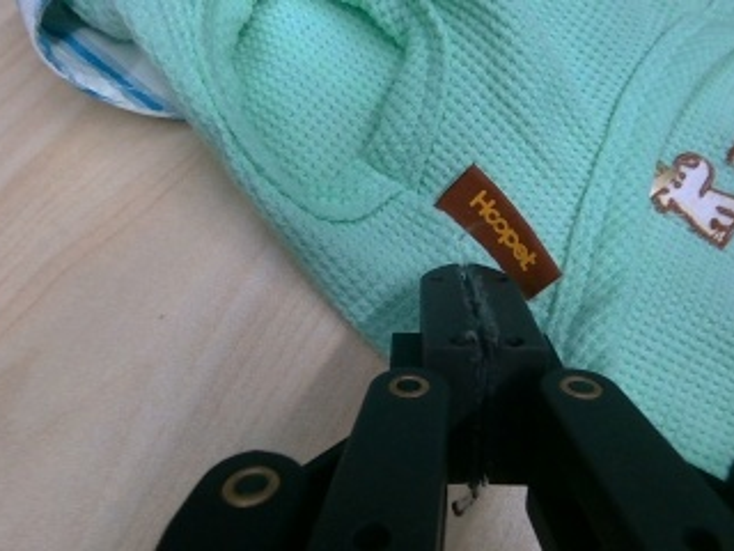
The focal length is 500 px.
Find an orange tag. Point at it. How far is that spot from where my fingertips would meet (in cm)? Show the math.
Where the fingertips would meet: pixel (462, 308), depth ≈ 11.4 cm
Orange tag: pixel (475, 203), depth ≈ 10.8 cm
Forward = object depth - fingertip depth = 10.8 - 11.4 = -0.6 cm
Right of the fingertips ≈ 0.3 cm
Down from the fingertips ≈ -2.3 cm
Distance = √(forward² + right² + down²) = √((-0.6)² + 0.3² + (-2.3)²) = 2.4 cm
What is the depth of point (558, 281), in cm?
10.4
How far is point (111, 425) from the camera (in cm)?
10.4
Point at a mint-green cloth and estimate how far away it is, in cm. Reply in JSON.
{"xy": [728, 304], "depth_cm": 11.8}
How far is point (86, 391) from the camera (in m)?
0.106
